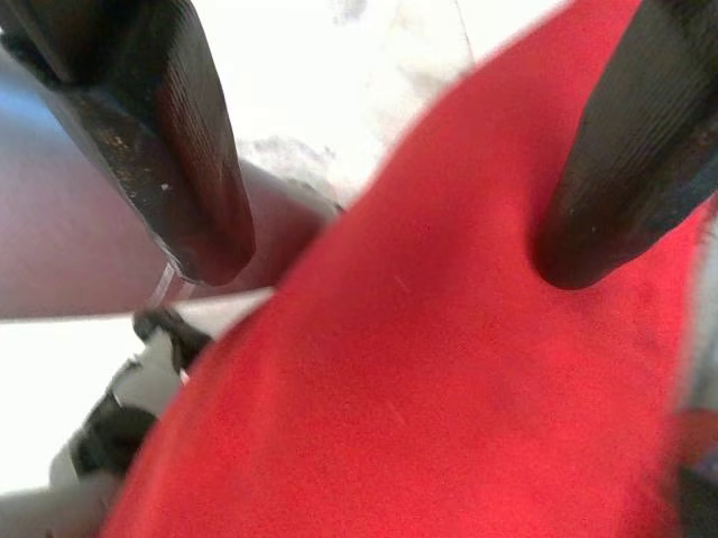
**Question:** If I'm looking through this camera, how far away is the spot at pixel (x=331, y=84) (centimetres)?
**Answer:** Approx. 67.2 cm

**Question:** What is the distance between the camera and the spot at pixel (x=619, y=323) (centimetres)?
**Answer:** Approx. 9.5 cm

**Question:** How far away does the spot at pixel (x=336, y=176) sit from the point where this was shot (centimetres)?
**Answer:** Approx. 68.5 cm

**Question:** Report the point-to-point distance between the spot at pixel (x=619, y=323) and the spot at pixel (x=490, y=237). Answer in centimetres.
**Answer:** Approx. 3.5 cm

